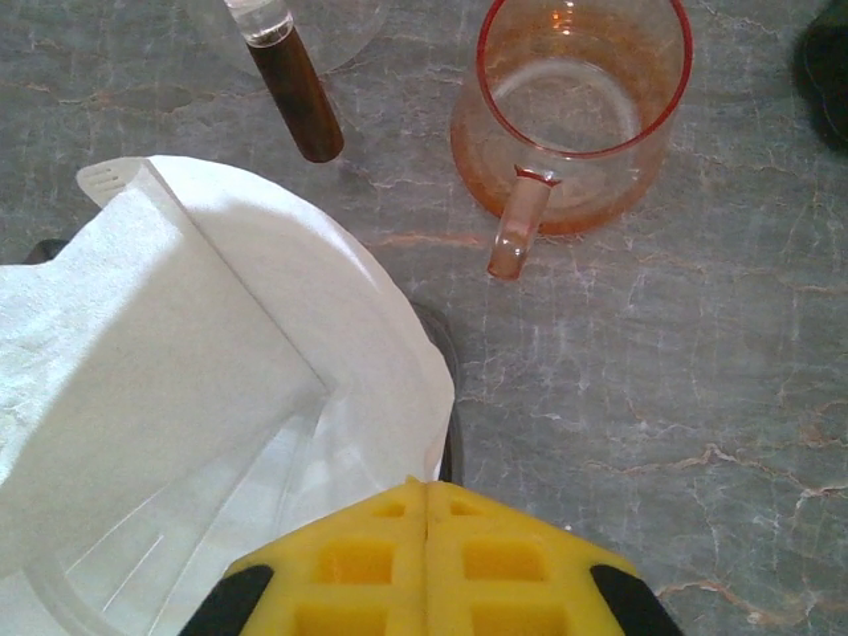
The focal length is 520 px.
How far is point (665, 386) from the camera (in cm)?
25.8
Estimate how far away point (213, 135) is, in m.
0.29
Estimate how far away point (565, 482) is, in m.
0.26
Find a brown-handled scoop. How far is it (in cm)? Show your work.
Location: (298, 100)
Endpoints: (267, 85), (312, 63)
Size in pixels = √((312 − 267)² + (85 − 63)²) = 50 px
Physical size ≈ 2.1 cm
Distance from the camera = focal length × physical size / size in pixels = 520 × 2.1 / 50 = 21.8 cm
